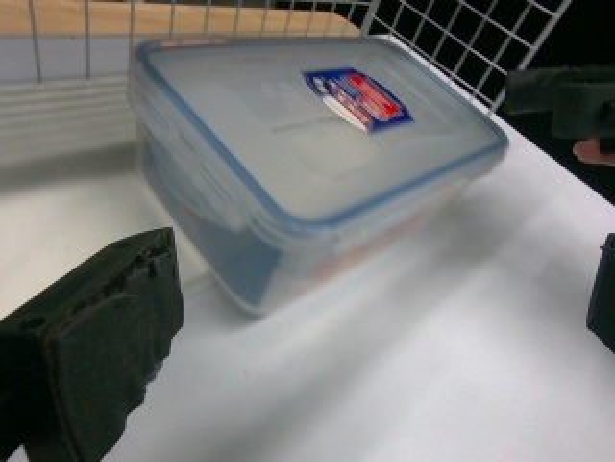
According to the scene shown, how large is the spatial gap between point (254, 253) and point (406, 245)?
145 millimetres

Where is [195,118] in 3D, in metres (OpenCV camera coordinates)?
(-0.044, -0.044, 0.169)

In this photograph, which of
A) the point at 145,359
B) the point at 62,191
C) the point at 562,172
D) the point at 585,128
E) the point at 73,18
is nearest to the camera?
the point at 145,359

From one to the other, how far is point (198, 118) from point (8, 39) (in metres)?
0.193

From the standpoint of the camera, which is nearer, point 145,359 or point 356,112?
point 145,359

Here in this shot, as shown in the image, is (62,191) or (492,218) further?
(492,218)

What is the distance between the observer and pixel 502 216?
0.348 m

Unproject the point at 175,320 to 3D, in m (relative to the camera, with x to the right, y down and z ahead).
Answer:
(-0.025, 0.017, 0.084)

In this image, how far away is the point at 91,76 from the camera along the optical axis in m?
0.277

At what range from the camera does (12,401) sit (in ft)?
0.184

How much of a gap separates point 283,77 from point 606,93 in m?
0.151

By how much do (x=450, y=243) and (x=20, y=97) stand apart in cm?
28.1

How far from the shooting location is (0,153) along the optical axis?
0.213 meters

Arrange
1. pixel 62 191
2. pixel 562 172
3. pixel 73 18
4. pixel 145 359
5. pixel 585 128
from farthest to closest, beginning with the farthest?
pixel 562 172, pixel 73 18, pixel 62 191, pixel 585 128, pixel 145 359

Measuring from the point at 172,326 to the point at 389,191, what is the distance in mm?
116

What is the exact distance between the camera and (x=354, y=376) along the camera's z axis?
0.204 meters

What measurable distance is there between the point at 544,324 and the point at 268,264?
0.704 feet

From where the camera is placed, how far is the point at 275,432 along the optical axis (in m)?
0.176

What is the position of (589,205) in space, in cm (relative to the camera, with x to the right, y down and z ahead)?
(30.4, -2.8, 42.3)

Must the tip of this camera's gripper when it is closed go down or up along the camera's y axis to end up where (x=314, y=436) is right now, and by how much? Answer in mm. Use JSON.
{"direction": "down", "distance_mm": 81}

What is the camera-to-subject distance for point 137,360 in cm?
7.3

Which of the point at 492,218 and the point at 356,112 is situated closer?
the point at 356,112

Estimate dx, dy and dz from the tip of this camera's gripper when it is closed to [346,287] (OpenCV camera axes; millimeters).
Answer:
(3, 25, 128)

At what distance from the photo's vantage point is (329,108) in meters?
0.205

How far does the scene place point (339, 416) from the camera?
0.618ft

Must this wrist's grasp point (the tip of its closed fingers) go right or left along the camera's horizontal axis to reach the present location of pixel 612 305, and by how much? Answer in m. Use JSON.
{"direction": "right", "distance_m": 0.039}

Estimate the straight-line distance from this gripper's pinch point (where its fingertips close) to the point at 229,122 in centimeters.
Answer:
9.6
